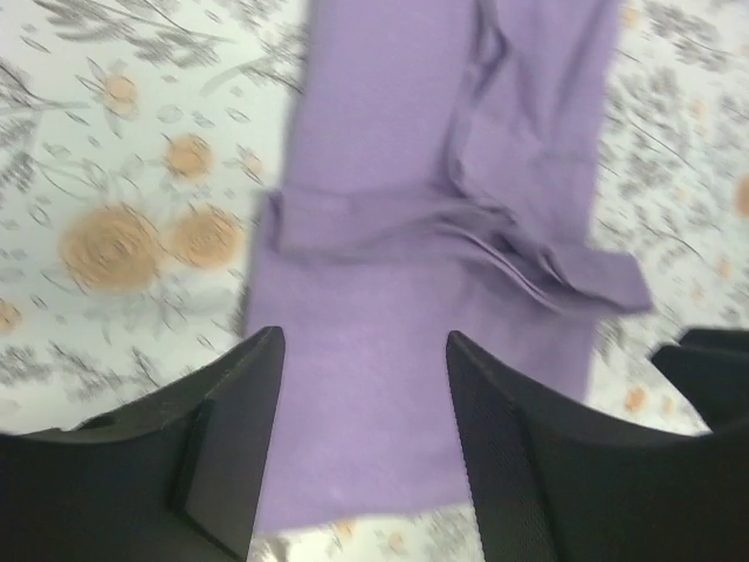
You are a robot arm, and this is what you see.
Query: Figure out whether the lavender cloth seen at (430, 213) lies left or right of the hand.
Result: Right.
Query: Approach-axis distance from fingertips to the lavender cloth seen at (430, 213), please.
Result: Roughly 10.6 cm.
